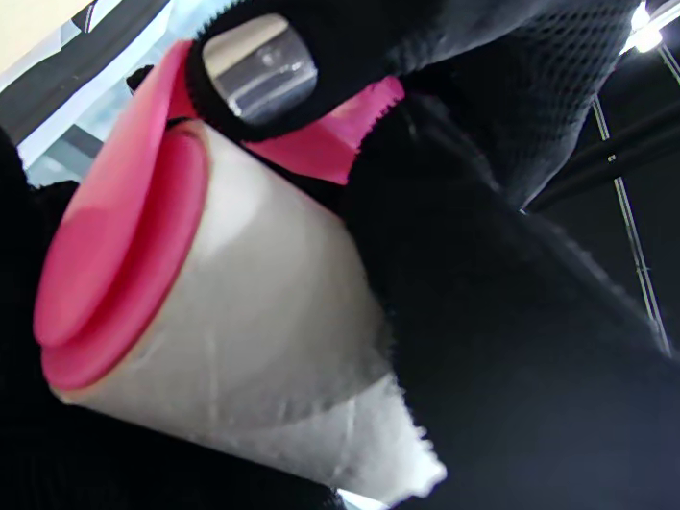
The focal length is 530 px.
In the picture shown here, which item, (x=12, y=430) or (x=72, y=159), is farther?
(x=72, y=159)

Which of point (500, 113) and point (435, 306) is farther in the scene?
point (500, 113)

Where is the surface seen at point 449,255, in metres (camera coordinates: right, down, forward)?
(0.014, 0.000, 0.074)

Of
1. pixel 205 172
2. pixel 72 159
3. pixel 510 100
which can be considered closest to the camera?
pixel 205 172

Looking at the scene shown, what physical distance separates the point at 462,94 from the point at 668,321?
276.3cm

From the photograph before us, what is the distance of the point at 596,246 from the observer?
3.031m

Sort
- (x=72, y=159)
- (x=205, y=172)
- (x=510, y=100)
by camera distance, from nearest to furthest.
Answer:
(x=205, y=172) → (x=510, y=100) → (x=72, y=159)

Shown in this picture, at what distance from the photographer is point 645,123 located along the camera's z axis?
10.406ft

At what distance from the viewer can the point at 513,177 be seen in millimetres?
138

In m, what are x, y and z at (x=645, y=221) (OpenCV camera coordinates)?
(1.415, -0.160, 2.910)

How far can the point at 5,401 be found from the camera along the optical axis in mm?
76

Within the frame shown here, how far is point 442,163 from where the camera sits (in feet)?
0.265

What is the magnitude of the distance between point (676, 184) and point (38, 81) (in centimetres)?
300.0

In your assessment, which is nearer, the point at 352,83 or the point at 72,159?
the point at 352,83

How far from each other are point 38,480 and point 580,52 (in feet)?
0.447

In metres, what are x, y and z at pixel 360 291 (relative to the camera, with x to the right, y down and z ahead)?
(0.003, 0.006, 0.085)

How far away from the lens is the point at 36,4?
1.447 ft

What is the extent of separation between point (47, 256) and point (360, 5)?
0.061m

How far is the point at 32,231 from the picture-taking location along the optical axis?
75 mm

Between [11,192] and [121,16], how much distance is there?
2.767 feet

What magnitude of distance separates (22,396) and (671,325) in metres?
2.830

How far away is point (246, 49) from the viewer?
7.4 centimetres

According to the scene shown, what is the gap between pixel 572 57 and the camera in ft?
0.415
